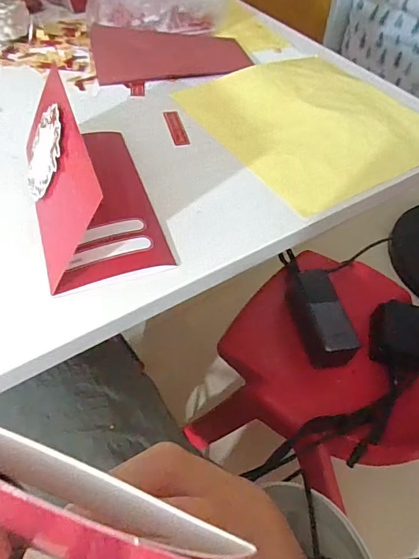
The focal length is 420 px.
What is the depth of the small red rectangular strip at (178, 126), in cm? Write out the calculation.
Edge pixels: (169, 111), (183, 146)
Real span: about 3.6 cm
Span in pixels = sqrt((183 - 169)^2 + (146 - 111)^2) = 38 px
Depth = focal length * real span / span in pixels = 420 * 3.6 / 38 = 39.8 cm
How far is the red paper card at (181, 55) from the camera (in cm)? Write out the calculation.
Edge pixels: (92, 57), (249, 57)
Real span: about 18.6 cm
Span in pixels = 249 - 92 = 157 px
Depth = focal length * real span / span in pixels = 420 * 18.6 / 157 = 49.8 cm
